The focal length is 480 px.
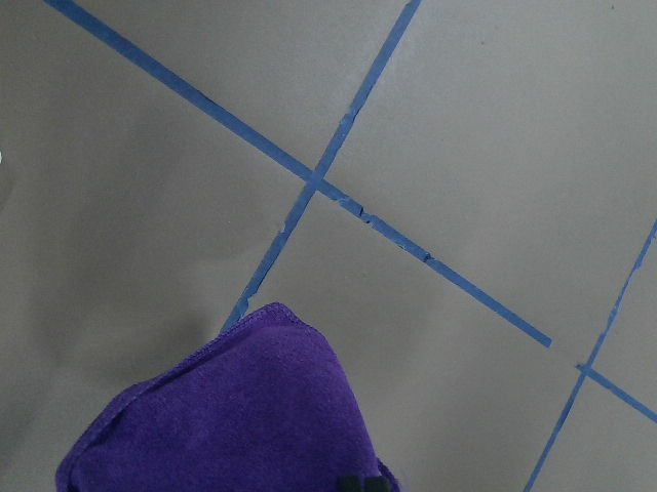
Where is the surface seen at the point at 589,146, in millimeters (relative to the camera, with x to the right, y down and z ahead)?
(270, -107, 494)

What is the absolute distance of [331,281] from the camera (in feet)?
1.27

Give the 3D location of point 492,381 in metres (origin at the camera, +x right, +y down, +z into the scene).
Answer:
(0.164, 0.134, 0.481)

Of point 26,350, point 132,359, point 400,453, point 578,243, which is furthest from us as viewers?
point 578,243

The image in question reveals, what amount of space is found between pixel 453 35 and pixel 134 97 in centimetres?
26.3

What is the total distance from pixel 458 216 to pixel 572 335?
0.21 meters

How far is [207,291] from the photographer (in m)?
0.34

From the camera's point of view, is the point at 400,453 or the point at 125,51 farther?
the point at 400,453

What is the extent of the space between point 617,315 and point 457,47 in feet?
1.20

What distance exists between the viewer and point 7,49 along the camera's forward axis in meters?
0.28

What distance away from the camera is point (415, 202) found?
16.20 inches

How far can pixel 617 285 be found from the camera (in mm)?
546

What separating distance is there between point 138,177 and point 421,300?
25.6cm

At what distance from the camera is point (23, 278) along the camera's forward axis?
29.5 centimetres

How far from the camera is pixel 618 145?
1.684ft

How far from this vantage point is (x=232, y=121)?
336 millimetres

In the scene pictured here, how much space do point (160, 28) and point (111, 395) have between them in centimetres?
24.7

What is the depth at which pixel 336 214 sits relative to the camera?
38.1 centimetres

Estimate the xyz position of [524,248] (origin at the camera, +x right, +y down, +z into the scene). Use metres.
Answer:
(0.193, 0.000, 0.474)

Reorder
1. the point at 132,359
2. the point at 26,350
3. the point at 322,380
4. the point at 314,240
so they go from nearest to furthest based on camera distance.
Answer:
the point at 322,380 → the point at 26,350 → the point at 132,359 → the point at 314,240

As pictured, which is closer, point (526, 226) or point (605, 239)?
point (526, 226)

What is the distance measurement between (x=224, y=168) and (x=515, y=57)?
289 mm
